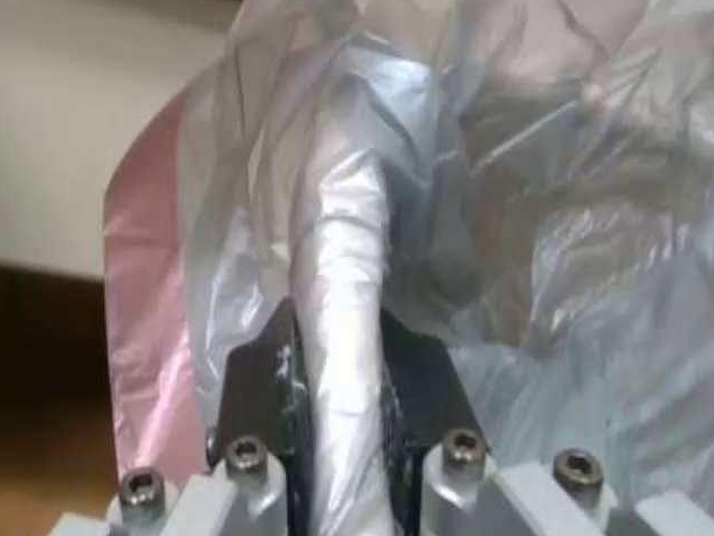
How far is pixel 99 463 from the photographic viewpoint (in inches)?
20.36

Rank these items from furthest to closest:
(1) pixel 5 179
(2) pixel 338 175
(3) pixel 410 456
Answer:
(1) pixel 5 179
(2) pixel 338 175
(3) pixel 410 456

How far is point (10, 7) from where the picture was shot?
0.937ft

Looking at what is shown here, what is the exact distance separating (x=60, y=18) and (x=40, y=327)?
1.435 ft

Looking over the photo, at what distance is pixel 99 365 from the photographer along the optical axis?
62.7cm

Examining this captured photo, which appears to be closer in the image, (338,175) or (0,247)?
(338,175)

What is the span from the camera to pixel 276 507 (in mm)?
91

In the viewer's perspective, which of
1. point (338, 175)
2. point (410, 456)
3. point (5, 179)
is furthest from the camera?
point (5, 179)

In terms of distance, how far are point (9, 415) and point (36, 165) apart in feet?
1.023

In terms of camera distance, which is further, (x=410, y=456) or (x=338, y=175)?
(x=338, y=175)

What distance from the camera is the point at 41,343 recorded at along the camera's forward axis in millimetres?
619

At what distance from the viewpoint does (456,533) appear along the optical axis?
3.65 inches

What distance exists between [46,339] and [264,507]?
2.144 feet

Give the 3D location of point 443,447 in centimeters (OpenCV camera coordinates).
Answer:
(1.5, 2.4, 9.8)

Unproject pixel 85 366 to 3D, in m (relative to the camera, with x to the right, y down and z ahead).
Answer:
(-0.326, 0.089, 0.615)

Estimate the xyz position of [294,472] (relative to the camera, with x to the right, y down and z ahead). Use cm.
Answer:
(-1.2, 2.8, 10.0)

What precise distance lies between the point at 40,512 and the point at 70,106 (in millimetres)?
303

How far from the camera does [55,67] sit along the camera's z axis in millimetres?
301

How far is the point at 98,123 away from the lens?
0.316m

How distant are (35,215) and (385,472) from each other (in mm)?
302

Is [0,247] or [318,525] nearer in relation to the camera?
[318,525]

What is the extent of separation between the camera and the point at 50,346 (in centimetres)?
62.1

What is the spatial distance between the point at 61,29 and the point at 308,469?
0.282m
